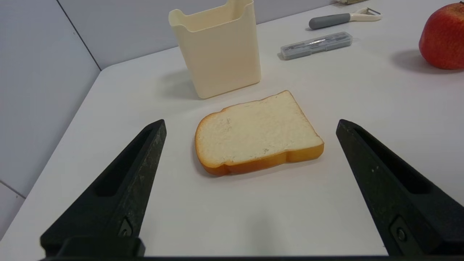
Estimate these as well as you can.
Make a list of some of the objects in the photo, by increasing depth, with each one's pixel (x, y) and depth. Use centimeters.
- bread slice: [274, 130], 26.4 cm
- red apple: [441, 42], 29.4 cm
- cream plastic container: [218, 46], 32.8 cm
- clear plastic case: [339, 40], 41.4 cm
- grey handled peeler: [365, 14], 49.8 cm

